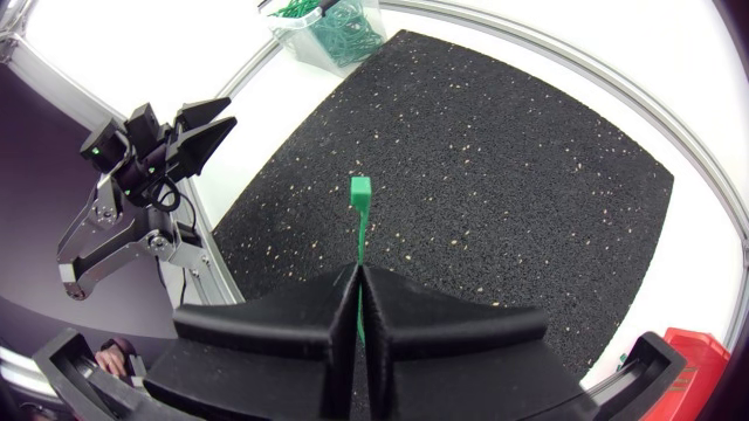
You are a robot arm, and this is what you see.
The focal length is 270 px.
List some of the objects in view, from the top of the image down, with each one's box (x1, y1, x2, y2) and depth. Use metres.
clear plastic container: [260, 0, 386, 77], 0.426 m
black speckled rubber mat: [214, 32, 673, 378], 0.312 m

